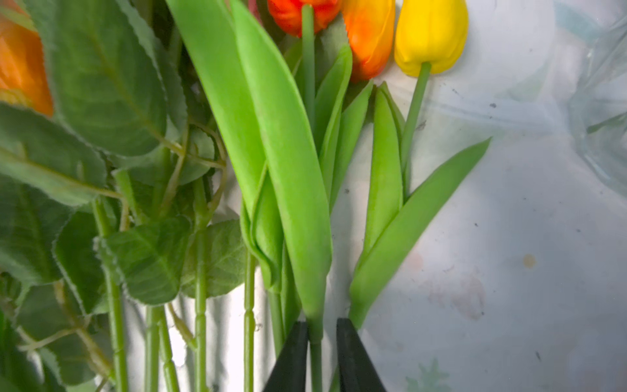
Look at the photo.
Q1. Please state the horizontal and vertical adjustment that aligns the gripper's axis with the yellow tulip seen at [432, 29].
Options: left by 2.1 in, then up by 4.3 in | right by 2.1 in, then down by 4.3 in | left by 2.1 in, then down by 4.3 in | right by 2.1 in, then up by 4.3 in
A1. right by 2.1 in, then up by 4.3 in

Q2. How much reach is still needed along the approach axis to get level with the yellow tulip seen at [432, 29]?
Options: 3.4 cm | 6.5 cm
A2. 6.5 cm

